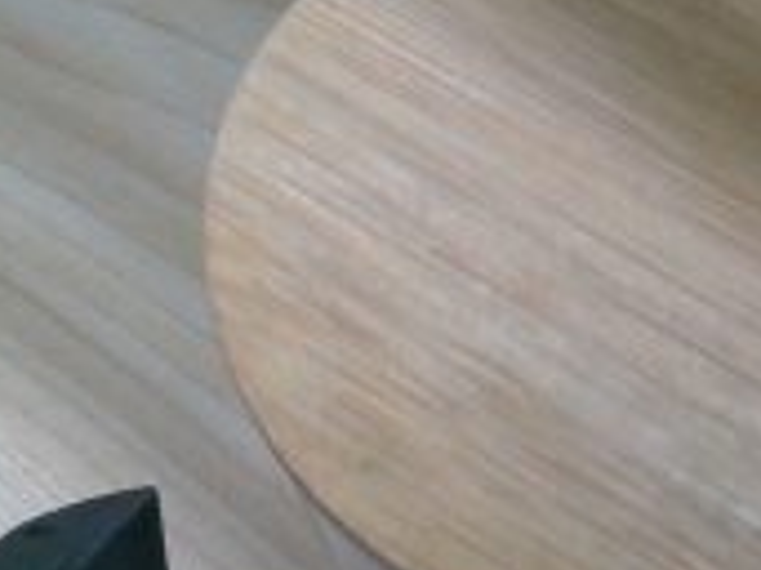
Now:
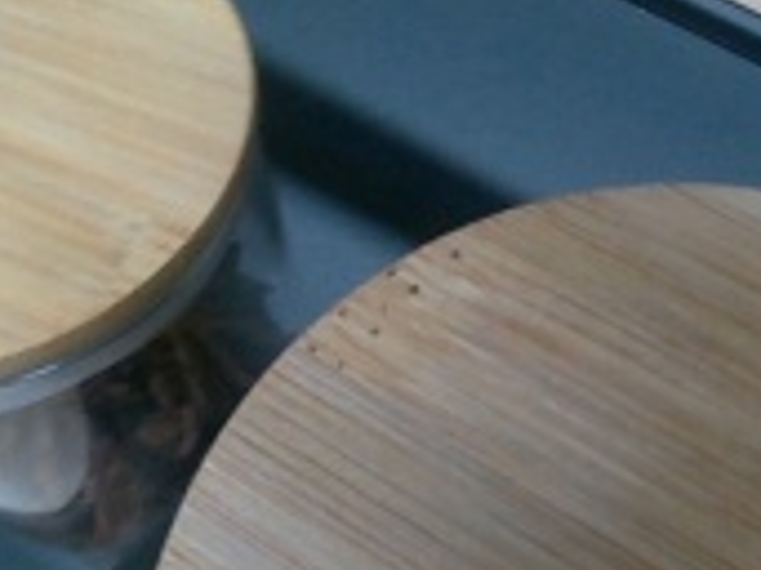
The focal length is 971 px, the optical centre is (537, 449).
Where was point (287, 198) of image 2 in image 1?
out of view
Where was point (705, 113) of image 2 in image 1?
out of view
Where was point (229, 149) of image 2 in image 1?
out of view
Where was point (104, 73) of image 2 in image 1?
out of view
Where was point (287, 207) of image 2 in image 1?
out of view
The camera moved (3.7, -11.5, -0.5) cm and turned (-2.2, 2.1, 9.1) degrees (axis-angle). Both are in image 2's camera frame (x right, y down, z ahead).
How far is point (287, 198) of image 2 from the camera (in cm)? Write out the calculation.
Match in image 1: out of view, so can't triangulate
Depth by eye ≈ 20.9 cm
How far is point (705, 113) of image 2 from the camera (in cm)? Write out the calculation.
Match in image 1: out of view, so can't triangulate
Depth by eye ≈ 22.3 cm
